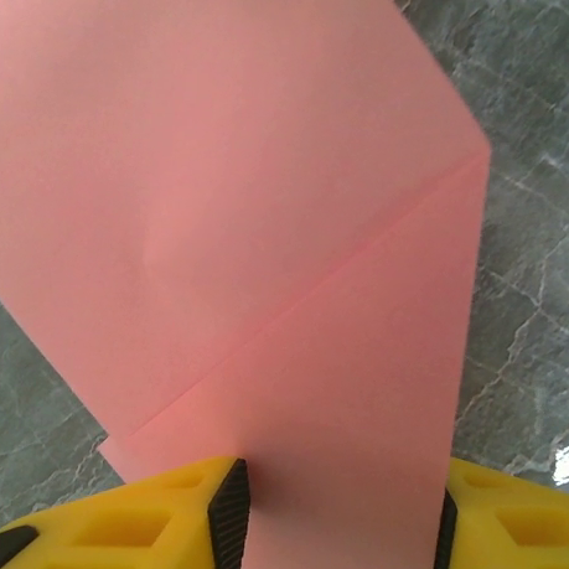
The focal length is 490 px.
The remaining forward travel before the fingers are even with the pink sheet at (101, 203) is 0.038 metres.
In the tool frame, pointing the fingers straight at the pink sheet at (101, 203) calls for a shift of 0.052 metres to the left and 0.044 metres up.
